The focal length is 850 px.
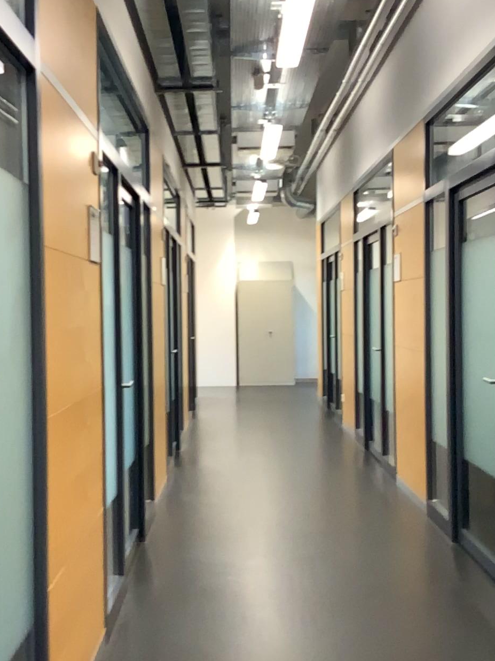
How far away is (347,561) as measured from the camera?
4.55 metres

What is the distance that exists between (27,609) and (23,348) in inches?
28.3

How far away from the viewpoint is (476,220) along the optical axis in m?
4.38

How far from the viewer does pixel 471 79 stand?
4346mm

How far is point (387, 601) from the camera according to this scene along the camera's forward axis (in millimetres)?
3979

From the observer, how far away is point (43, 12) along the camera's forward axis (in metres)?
2.66

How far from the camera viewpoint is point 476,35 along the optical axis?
14.1 feet

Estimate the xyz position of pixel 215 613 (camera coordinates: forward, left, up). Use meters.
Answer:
(3.82, 0.14, -1.27)

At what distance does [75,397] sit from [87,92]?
121 cm

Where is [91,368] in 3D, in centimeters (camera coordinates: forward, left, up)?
(327, 61, -15)

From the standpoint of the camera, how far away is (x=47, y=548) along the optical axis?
253 centimetres

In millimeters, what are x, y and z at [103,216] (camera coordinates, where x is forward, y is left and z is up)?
(3482, 595, 470)

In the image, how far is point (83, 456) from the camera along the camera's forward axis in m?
3.10

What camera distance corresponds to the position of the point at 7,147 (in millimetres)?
2302
